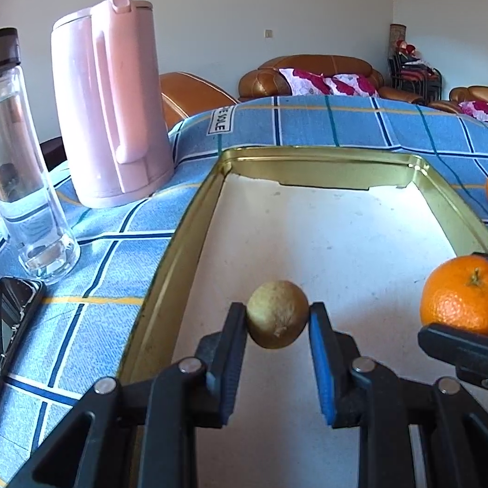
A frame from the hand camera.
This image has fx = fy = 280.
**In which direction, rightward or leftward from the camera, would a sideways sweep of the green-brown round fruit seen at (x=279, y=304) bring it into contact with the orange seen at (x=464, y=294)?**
rightward

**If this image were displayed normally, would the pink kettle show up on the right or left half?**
left

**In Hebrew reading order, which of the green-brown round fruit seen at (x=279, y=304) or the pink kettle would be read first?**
the green-brown round fruit

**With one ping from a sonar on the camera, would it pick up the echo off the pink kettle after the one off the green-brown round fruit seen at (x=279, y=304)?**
yes

